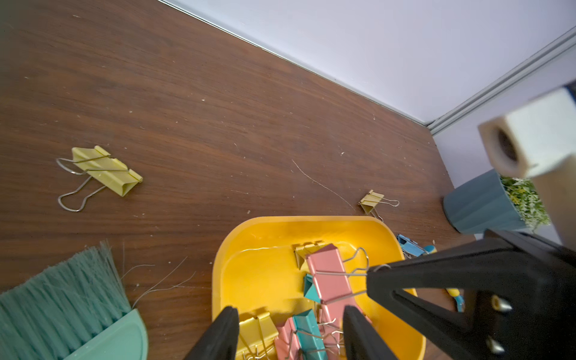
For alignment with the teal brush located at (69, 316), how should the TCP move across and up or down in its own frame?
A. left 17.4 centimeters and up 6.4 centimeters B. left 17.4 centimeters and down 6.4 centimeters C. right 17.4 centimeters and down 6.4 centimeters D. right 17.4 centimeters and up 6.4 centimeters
B
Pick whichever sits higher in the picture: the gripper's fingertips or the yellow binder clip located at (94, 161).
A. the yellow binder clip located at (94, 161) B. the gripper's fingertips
A
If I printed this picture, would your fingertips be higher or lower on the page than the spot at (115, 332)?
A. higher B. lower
A
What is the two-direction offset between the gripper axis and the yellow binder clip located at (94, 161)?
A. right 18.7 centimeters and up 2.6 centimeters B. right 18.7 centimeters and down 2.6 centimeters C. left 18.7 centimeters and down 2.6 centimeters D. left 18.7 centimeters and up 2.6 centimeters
D
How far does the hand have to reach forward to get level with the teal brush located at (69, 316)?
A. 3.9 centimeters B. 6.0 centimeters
A
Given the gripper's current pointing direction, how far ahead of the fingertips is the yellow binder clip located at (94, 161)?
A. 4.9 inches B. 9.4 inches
A
